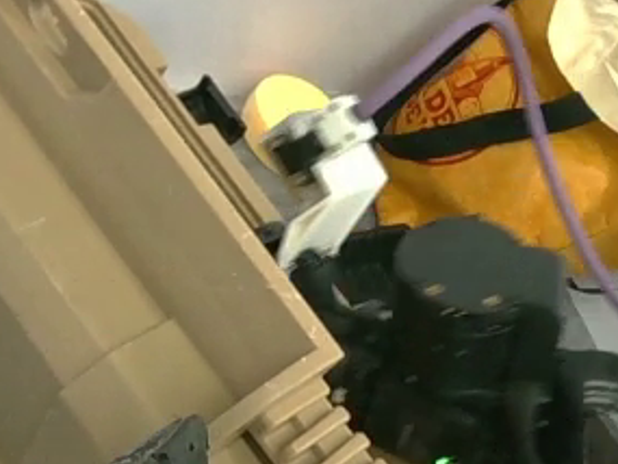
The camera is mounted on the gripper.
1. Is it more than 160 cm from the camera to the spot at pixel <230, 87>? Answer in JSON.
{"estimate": false}
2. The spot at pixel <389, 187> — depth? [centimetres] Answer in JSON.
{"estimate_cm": 90.8}
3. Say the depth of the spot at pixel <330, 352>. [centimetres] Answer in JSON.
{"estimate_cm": 18.8}
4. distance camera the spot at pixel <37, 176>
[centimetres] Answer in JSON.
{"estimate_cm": 21.2}
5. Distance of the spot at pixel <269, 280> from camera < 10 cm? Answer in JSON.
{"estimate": false}
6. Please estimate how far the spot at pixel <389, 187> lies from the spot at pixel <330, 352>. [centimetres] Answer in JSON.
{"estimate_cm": 72.9}
